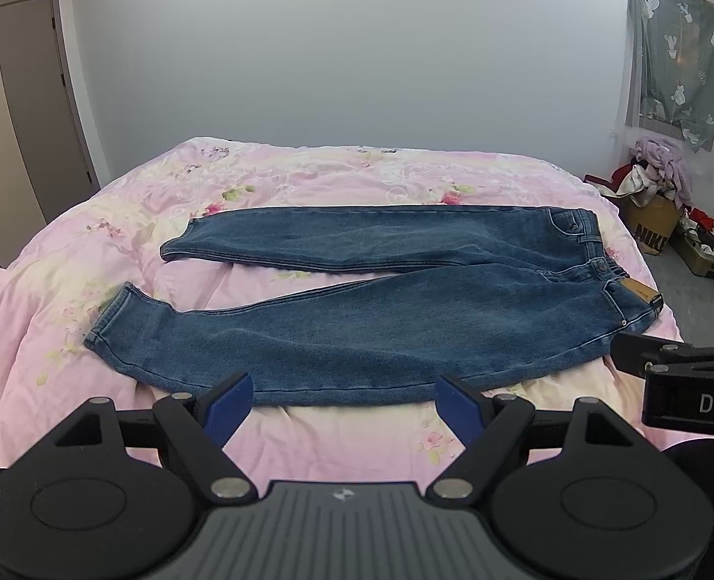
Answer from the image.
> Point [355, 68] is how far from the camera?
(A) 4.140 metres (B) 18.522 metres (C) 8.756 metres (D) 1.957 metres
(D) 1.957 metres
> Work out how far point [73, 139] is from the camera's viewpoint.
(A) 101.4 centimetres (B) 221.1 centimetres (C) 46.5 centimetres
(B) 221.1 centimetres
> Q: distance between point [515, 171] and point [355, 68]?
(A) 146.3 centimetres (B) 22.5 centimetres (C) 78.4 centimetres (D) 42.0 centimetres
(A) 146.3 centimetres
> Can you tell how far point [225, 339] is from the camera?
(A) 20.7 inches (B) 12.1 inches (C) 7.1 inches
(A) 20.7 inches
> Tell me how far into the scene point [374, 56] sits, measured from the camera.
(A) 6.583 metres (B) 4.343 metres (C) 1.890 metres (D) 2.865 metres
(C) 1.890 metres
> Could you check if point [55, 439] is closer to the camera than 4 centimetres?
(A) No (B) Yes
(A) No
